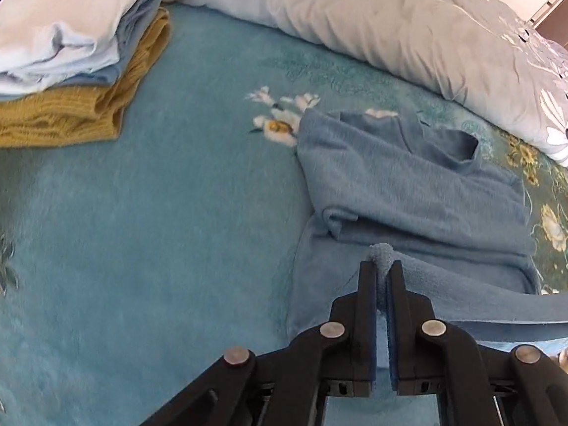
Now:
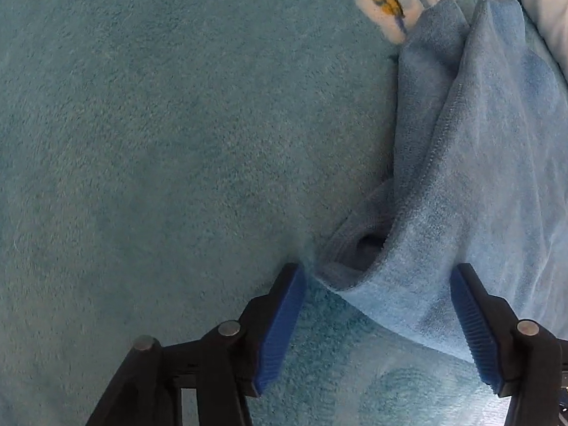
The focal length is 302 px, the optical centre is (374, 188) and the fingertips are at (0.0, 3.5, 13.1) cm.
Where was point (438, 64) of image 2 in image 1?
[318, 145]
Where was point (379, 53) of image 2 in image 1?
[286, 155]
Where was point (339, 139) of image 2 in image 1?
[283, 203]
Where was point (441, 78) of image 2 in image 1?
[322, 151]
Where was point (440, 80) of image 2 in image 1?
[322, 152]
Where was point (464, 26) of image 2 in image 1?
[322, 117]
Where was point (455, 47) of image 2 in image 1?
[322, 132]
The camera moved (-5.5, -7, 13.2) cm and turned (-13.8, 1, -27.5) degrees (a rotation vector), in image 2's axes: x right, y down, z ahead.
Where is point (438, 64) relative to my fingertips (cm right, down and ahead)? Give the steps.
In image 1: (318, 145)
Lens distortion: too large to triangulate
Depth ≈ 14.8 cm
Right of the camera ≈ 3.4 cm
Down from the camera ≈ -6.6 cm
From the fingertips = (right, down, depth) - fingertips = (3.4, -6.6, 14.8) - (0.0, 3.5, 13.1) = (3.4, -10.1, 1.7) cm
If I closed now, would that point be between the fingertips? no
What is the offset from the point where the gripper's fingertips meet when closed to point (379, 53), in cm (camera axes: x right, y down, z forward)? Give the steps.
In image 1: (286, 155)
Lens distortion: too large to triangulate
Depth ≈ 14.4 cm
Right of the camera ≈ 0.2 cm
Down from the camera ≈ -7.0 cm
From the fingertips = (right, down, depth) - fingertips = (0.2, -7.0, 14.4) - (0.0, 3.5, 13.1) = (0.2, -10.5, 1.3) cm
If I closed now, would that point be between the fingertips? no
